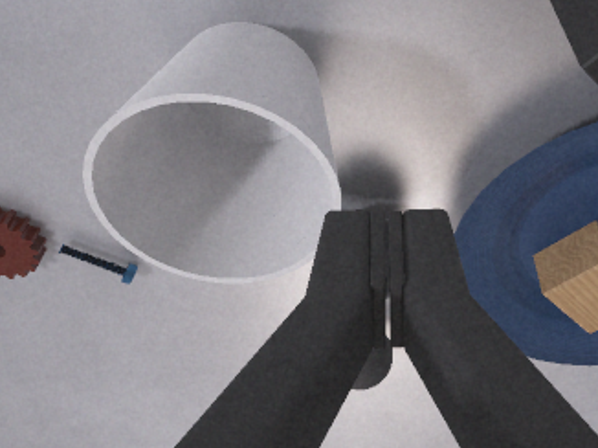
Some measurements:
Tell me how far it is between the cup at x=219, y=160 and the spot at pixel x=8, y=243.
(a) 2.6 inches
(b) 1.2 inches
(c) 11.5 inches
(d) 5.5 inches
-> d
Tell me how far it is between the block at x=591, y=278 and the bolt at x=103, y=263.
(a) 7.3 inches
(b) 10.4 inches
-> b
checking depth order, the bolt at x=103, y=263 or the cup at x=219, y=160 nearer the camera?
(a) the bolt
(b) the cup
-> b
